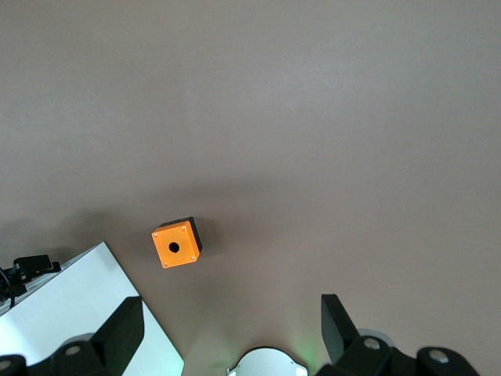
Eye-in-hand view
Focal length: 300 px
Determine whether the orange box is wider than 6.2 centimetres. yes
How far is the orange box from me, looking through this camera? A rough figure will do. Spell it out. fifty-nine centimetres
